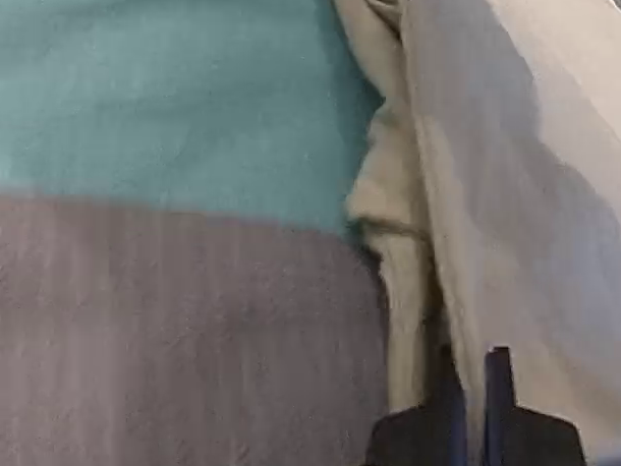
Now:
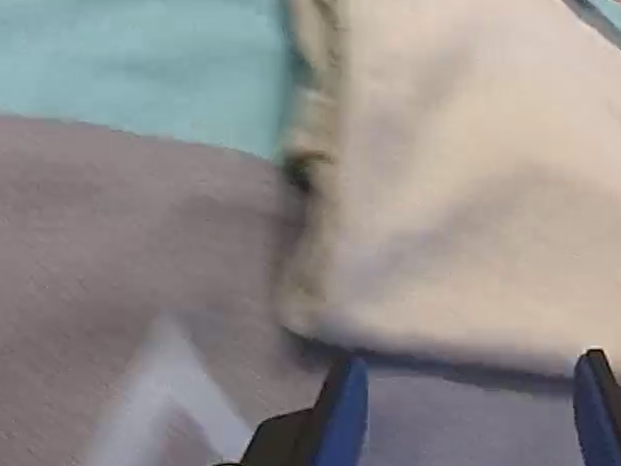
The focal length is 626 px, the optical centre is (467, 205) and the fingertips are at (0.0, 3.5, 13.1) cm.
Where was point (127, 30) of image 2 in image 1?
[133, 55]
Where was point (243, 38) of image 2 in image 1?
[281, 61]
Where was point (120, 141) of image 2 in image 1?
[135, 221]
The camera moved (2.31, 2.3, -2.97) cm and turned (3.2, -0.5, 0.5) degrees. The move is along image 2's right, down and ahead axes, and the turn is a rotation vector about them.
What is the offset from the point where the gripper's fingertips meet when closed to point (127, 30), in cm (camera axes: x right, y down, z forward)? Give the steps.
Match in image 1: (133, 55)
Lens distortion: too large to triangulate
Estimated depth ≈ 14.5 cm
Right of the camera ≈ -9.1 cm
Down from the camera ≈ -4.7 cm
Offset = (right, down, depth) - fingertips = (-9.1, -4.7, 14.5) - (0.0, 3.5, 13.1) = (-9.1, -8.2, 1.4) cm
Between the fingers? no
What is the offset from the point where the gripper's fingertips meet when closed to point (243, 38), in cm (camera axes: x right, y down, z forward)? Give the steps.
Match in image 1: (281, 61)
Lens distortion: too large to triangulate
Estimated depth ≈ 16.8 cm
Right of the camera ≈ -6.5 cm
Down from the camera ≈ -4.8 cm
Offset = (right, down, depth) - fingertips = (-6.5, -4.8, 16.8) - (0.0, 3.5, 13.1) = (-6.5, -8.3, 3.7) cm
Between the fingers? no
